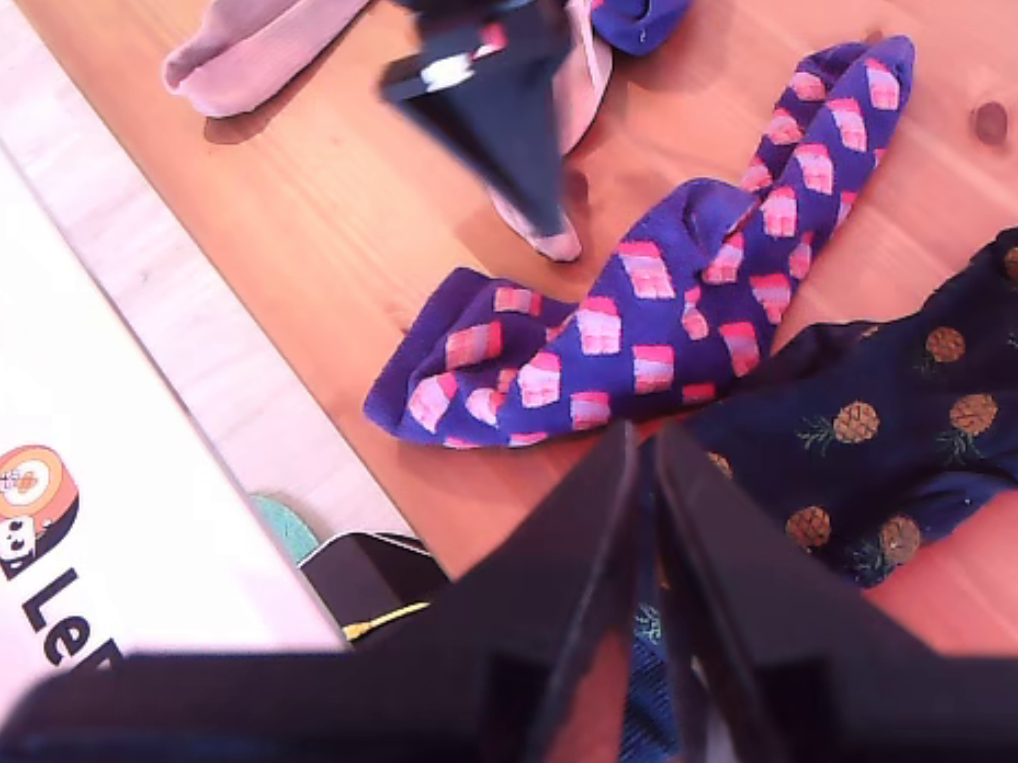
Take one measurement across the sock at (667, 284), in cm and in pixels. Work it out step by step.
Actual size: about 22.3 cm
Endpoints: (412, 439), (881, 155)
Apparent size = sqrt((881 - 412)^2 + (439 - 155)^2) = 548 px
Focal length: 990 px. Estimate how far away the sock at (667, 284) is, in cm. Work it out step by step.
Distance from the camera = focal length * actual size / apparent size = 990 * 22.3 / 548 = 40.3 cm
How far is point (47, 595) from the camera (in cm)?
34.8
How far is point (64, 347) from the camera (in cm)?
40.5
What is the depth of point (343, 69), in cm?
49.0
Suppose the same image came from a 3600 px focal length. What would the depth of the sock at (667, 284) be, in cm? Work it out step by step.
Distance from the camera = focal length * actual size / apparent size = 3600 * 22.3 / 548 = 146.5 cm
